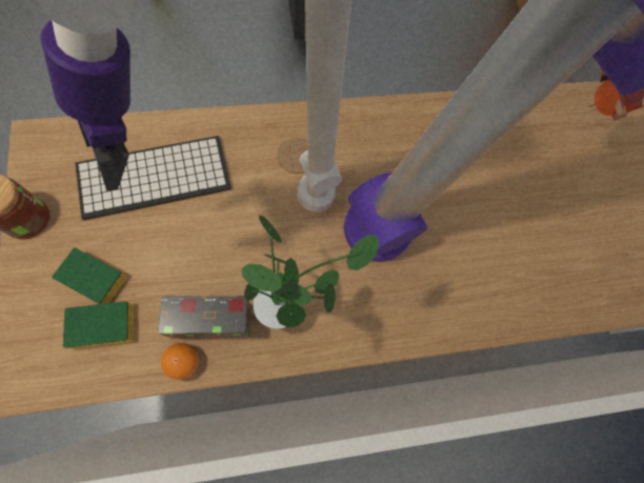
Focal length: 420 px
The box located at (204, 317) lies at roughly 28.2 inches from the camera.
From the camera's viewpoint, the closer of the point at (159, 226) and the jar located at (12, 207) is the jar located at (12, 207).
Of the sponge located at (89, 277) and the point at (138, 407), the one nearer the lens is the sponge located at (89, 277).
Of the point at (162, 94) and the point at (102, 131), the lower depth value goes to the point at (102, 131).
The segment joining the box located at (204, 317) and the point at (105, 205) has a length of 13.1 inches.
